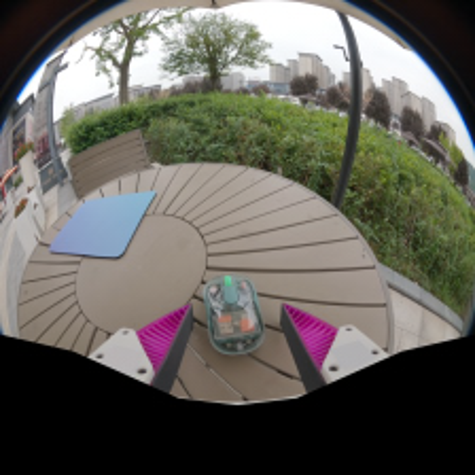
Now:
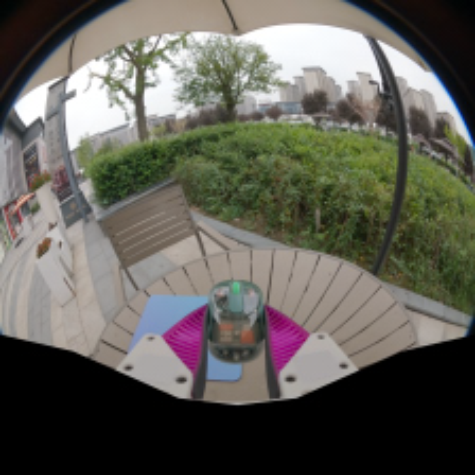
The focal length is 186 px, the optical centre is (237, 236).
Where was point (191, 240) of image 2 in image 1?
hidden
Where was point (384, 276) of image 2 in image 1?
hidden
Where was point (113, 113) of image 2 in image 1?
[99, 82]
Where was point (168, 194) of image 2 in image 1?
[128, 136]
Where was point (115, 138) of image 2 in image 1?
[98, 107]
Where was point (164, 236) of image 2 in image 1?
[119, 174]
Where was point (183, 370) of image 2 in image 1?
on the gripper
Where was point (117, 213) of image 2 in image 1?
[82, 153]
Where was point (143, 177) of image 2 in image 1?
hidden
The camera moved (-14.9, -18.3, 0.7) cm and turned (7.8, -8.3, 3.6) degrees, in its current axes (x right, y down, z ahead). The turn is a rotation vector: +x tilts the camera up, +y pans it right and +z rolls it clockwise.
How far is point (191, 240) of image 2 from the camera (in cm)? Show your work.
In image 1: hidden, so can't triangulate
Depth by eye ≈ 205.4 cm
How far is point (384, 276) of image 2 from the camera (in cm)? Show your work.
In image 1: hidden, so can't triangulate
Depth by eye ≈ 107.8 cm
